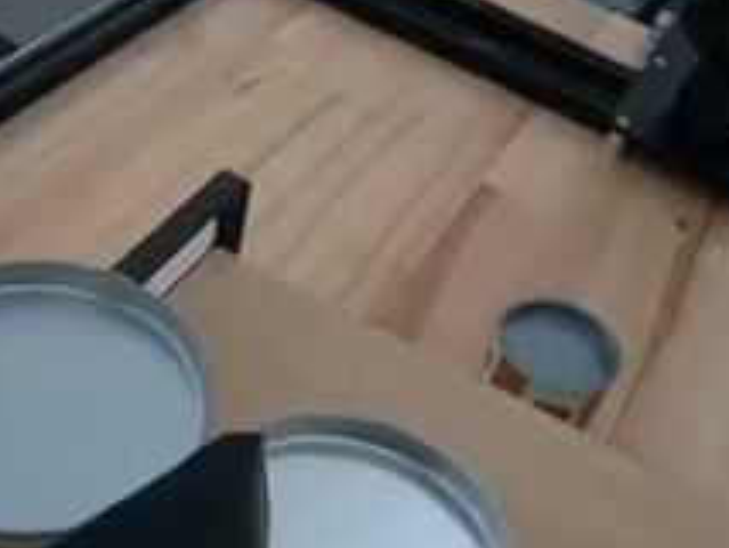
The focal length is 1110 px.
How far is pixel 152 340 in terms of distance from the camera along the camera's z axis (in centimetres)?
21.8

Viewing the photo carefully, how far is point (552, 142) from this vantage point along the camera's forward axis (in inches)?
30.39

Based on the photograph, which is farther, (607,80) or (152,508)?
(607,80)

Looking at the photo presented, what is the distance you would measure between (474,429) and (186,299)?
107 mm

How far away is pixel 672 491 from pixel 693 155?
448 millimetres

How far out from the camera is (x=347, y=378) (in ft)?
1.228

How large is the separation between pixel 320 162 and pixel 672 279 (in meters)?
0.233

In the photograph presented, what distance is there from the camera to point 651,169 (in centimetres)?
77.8

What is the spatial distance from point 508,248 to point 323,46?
22.4 centimetres

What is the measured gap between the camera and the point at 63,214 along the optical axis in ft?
2.013

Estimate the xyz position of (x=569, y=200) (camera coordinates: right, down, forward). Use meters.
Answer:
(0.136, -0.048, 0.727)

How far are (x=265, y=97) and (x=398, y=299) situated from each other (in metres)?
0.193

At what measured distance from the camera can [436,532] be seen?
0.195 m

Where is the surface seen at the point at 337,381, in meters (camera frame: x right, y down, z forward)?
(-0.009, 0.036, 0.372)

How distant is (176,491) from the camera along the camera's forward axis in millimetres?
91

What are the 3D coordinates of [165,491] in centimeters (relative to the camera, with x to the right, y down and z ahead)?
(-1.6, 1.8, 9.1)

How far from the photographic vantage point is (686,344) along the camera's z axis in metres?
0.648

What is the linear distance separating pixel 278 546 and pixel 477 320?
445 millimetres

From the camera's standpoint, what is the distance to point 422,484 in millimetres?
201

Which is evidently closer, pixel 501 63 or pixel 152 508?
pixel 152 508
